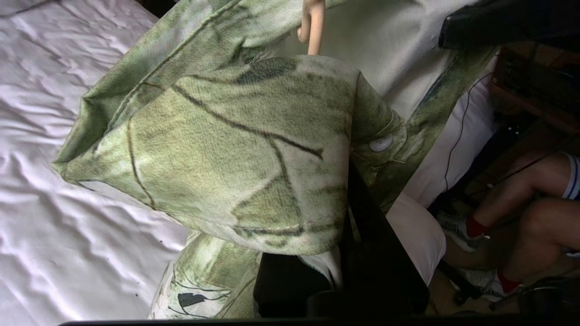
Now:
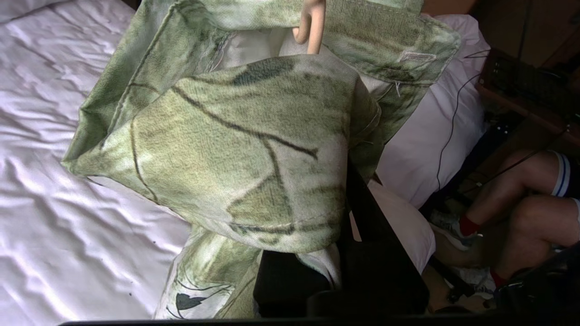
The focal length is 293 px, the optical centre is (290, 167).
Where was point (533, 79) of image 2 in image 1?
[546, 78]
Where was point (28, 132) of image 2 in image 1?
[34, 127]
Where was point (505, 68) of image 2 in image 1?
[517, 67]
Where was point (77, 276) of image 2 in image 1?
[82, 276]
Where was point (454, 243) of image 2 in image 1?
[460, 244]
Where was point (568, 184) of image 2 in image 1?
[578, 186]
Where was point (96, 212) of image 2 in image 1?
[102, 209]
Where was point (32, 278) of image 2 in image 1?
[37, 277]
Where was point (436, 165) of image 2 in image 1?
[444, 165]
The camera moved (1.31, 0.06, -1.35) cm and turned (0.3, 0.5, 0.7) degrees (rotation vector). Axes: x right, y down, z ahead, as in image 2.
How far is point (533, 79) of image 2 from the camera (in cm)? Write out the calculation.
In image 1: (546, 78)
Lens distortion: small
With the camera's turn undone = (546, 78) rotated by (-0.3, -0.5, -0.7) degrees = (540, 77)
Disparity in x = 540 - 533 = 7 px, too small to triangulate
Depth ≈ 96.3 cm
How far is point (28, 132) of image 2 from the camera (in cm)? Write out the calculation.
In image 1: (34, 127)
Lens distortion: small
With the camera's turn undone = (34, 127) rotated by (-0.3, -0.5, -0.7) degrees = (29, 131)
Disparity in x = 29 - 28 = 1 px, too small to triangulate
Depth ≈ 48.5 cm
